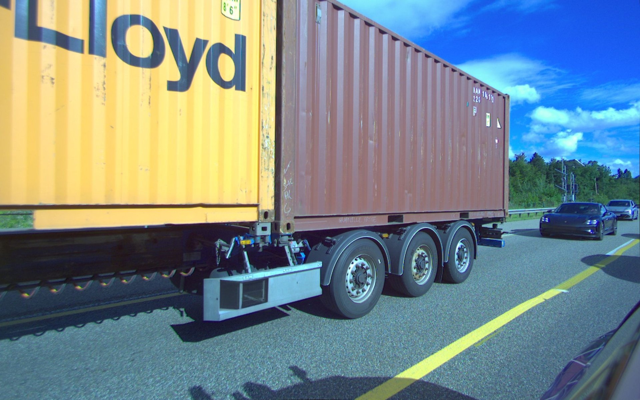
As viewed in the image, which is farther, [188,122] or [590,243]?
[590,243]

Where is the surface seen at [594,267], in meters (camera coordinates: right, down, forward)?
(6.06, 1.48, 7.18)

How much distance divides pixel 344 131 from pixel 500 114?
452 centimetres

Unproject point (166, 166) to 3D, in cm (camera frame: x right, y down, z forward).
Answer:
(-118, -22, 263)

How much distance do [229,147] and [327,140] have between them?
1.19 m

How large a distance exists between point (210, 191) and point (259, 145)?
0.67 m

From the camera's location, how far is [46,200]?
2.14 metres

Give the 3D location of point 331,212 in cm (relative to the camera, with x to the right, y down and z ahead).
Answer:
(18, 17, 377)

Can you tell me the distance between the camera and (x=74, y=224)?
7.40ft

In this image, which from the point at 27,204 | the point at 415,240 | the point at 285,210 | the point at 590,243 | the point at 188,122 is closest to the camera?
the point at 27,204

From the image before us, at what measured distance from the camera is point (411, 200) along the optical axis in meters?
4.82

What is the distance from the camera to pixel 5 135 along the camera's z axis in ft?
6.57

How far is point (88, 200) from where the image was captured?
7.53 ft

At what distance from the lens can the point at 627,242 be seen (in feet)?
37.3

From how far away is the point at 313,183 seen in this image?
361 centimetres

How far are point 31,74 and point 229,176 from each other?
1.46 meters

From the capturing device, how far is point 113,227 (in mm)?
2499

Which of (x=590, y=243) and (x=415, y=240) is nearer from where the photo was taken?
(x=415, y=240)

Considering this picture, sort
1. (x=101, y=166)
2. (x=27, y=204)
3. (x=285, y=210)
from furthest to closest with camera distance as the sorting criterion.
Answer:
(x=285, y=210) → (x=101, y=166) → (x=27, y=204)

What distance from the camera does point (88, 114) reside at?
230cm

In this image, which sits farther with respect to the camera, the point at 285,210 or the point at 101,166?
the point at 285,210

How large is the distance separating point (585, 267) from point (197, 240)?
318 inches

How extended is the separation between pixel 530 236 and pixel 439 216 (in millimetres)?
9867
